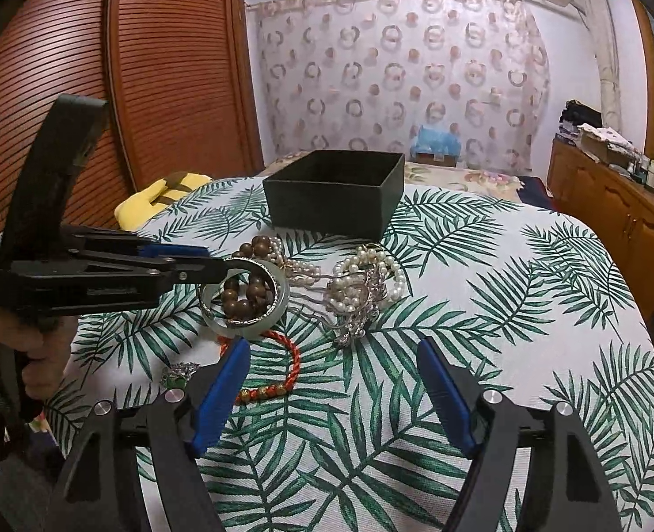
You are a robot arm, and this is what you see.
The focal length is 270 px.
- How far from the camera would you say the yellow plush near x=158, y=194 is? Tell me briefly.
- In this image, the depth of the yellow plush near x=158, y=194 is roughly 25.6 in.
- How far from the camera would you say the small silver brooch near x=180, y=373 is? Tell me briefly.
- In this image, the depth of the small silver brooch near x=180, y=373 is roughly 6.2 in.
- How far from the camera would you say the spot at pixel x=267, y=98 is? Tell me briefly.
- In this image, the depth of the spot at pixel x=267, y=98 is roughly 79.5 in.
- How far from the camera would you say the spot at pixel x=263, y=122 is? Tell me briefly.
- In this image, the depth of the spot at pixel x=263, y=122 is roughly 84.1 in.
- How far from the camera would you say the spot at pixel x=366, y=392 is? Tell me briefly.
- In this image, the depth of the spot at pixel x=366, y=392 is roughly 5.5 in.
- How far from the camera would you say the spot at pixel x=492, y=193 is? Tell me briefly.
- In this image, the depth of the spot at pixel x=492, y=193 is roughly 40.1 in.
